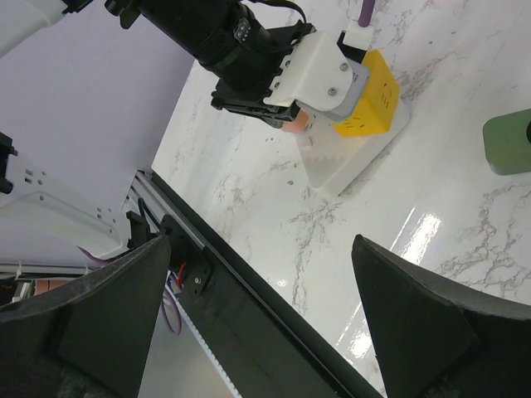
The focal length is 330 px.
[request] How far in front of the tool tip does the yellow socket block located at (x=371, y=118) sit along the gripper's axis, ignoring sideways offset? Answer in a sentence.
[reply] The along-axis distance from the fingertips to the yellow socket block located at (x=371, y=118) works out to 18.6 cm.
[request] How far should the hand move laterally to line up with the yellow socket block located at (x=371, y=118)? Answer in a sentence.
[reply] The left/right displacement of the yellow socket block located at (x=371, y=118) relative to the tool tip is 10.9 cm to the right.
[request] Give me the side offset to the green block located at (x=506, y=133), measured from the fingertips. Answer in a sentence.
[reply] The left/right displacement of the green block located at (x=506, y=133) relative to the tool tip is 20.8 cm to the right.
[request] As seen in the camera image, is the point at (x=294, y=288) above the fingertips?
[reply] No.
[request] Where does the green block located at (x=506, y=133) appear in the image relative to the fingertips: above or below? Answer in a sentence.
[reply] The green block located at (x=506, y=133) appears above the fingertips in the image.
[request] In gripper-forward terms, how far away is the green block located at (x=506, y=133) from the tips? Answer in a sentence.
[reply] The remaining forward travel before the fingers are even with the green block located at (x=506, y=133) is 13.7 cm.
